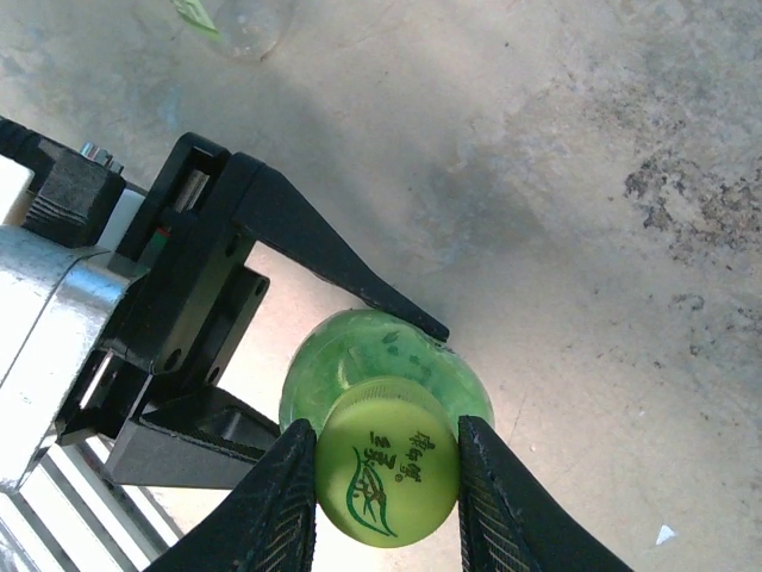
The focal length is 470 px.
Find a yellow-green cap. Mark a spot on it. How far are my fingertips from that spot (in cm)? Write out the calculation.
Where the fingertips would meet: pixel (388, 442), depth ≈ 9.6 cm
Yellow-green cap: pixel (387, 465), depth ≈ 9.4 cm
Ahead = object depth - fingertip depth = 9.4 - 9.6 = -0.2 cm
Right of the fingertips ≈ 0.0 cm
Down from the fingertips ≈ 0.4 cm
Total distance = √(ahead² + right² + down²) = √((-0.2)² + 0.0² + 0.4²) = 0.4 cm
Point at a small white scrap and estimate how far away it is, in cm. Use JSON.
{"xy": [664, 533], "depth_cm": 29.5}
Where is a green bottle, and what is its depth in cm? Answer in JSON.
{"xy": [382, 392], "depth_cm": 10.0}
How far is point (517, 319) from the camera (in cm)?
31.2
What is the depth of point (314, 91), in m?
0.333
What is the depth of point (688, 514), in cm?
29.6
